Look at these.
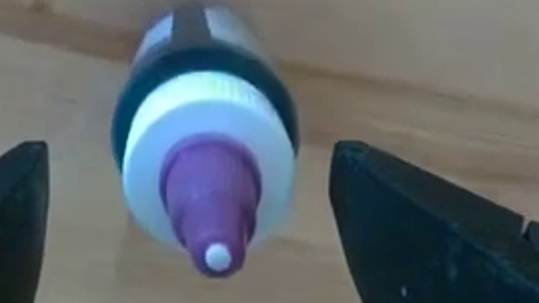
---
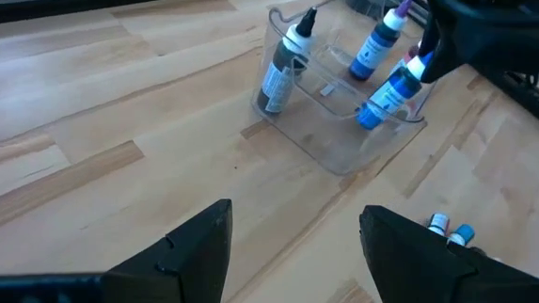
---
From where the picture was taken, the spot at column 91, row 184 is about 24.8cm away.
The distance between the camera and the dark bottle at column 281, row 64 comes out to 30.3cm.
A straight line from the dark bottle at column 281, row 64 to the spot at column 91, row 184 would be 20.1cm long.
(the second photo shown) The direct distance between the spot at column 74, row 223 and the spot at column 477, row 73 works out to 71.3cm.
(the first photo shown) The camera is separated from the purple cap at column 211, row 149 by 9.6cm.
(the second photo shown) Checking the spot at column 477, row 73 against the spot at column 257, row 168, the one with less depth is the spot at column 257, row 168.
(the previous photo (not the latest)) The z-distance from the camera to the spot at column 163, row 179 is 9.7cm.
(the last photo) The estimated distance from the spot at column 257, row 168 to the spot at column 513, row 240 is 33.9cm.
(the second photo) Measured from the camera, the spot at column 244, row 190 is 29.0cm away.
